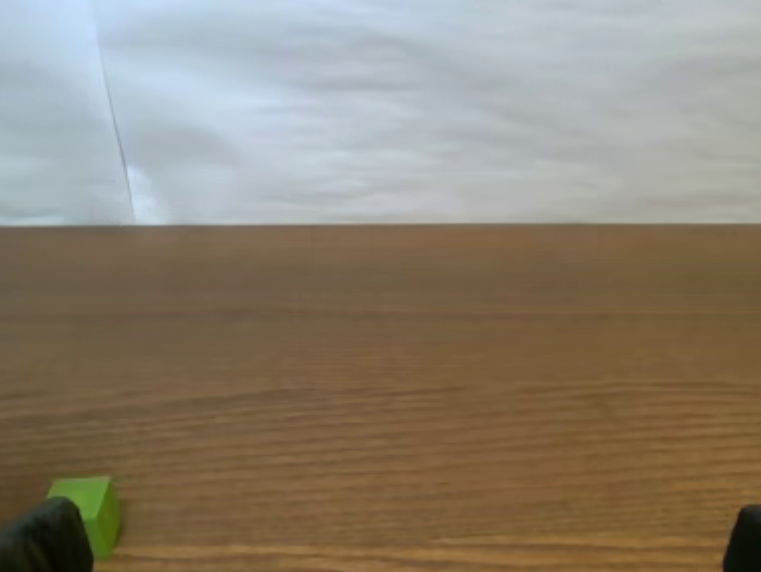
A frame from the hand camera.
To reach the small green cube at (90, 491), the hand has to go left.
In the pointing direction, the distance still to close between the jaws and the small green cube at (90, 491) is 16 centimetres.
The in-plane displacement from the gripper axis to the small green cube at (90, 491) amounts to 15 centimetres left and 13 centimetres down.
